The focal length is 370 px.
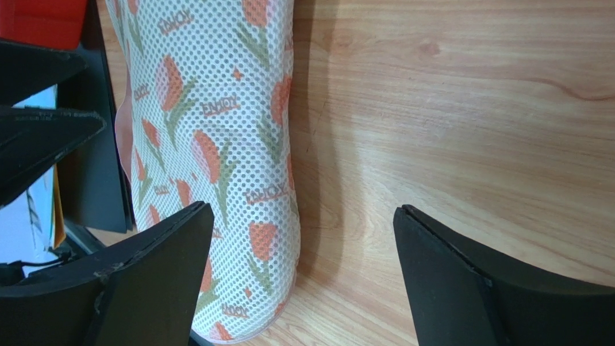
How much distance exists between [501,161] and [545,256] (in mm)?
40

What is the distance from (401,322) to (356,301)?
0.092 feet

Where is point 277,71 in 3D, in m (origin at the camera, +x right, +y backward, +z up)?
(-0.015, -0.181, 0.050)

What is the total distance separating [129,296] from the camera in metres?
0.08

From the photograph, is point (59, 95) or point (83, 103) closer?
point (83, 103)

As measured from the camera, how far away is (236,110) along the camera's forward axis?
0.18 metres

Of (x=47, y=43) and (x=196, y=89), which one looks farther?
(x=47, y=43)

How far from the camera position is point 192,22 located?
179 millimetres

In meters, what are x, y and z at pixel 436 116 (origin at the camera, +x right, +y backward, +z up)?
(0.056, -0.162, 0.025)

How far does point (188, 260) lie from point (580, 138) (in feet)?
0.47

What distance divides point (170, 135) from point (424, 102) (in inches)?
5.42

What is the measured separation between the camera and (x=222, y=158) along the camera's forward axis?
191mm

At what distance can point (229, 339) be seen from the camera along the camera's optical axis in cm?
22.4

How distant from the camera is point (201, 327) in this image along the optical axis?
0.750 feet

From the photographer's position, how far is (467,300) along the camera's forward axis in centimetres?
8.3

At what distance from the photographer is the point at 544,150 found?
13.8cm

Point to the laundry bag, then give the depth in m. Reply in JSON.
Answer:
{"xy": [215, 134], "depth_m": 0.190}

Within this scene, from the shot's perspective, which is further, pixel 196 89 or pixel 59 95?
pixel 59 95
